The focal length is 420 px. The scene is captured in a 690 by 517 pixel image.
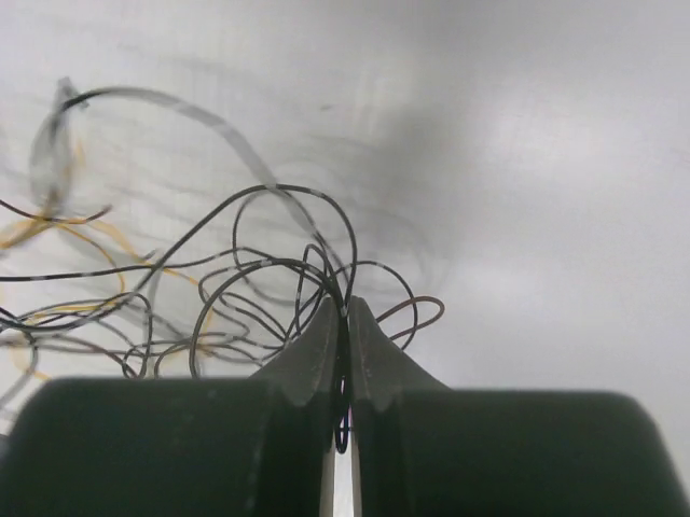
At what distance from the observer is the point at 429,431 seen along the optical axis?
0.101 ft

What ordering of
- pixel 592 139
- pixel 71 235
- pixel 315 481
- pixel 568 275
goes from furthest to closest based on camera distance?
pixel 71 235 > pixel 568 275 > pixel 592 139 > pixel 315 481

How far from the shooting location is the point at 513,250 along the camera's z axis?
18.3cm

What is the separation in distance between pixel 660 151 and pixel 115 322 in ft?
0.91

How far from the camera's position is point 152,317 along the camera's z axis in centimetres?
23.3

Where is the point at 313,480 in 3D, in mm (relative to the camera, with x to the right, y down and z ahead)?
(-5, 33, 61)

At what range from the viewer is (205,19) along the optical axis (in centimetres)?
16.8

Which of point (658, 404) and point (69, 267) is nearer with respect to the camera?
point (658, 404)

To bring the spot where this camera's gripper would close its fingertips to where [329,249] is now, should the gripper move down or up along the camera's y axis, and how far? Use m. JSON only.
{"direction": "up", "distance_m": 0.023}

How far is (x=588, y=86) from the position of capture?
154mm

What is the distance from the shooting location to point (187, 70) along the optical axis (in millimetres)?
177

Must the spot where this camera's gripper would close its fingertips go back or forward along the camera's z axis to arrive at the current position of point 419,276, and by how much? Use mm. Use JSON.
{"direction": "forward", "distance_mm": 46}

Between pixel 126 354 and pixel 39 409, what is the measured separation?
24.5cm

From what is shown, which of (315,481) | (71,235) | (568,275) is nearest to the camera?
(315,481)

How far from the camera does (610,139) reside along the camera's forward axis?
0.16 m

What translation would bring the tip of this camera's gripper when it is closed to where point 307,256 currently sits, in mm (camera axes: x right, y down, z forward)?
(-17, -19, 53)

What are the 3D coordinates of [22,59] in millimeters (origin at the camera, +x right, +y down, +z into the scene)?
(-146, -90, 188)

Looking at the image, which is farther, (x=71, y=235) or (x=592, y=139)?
(x=71, y=235)

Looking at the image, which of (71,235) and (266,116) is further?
(71,235)

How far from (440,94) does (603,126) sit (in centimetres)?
6.3

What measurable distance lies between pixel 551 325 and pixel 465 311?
40 millimetres

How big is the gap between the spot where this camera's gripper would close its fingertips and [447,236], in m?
0.07

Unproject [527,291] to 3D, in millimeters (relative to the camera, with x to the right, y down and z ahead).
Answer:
(83, 14, 189)

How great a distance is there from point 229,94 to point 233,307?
0.346 ft

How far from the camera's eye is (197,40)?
17.1 cm

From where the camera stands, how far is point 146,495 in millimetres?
28

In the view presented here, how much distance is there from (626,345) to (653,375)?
22mm
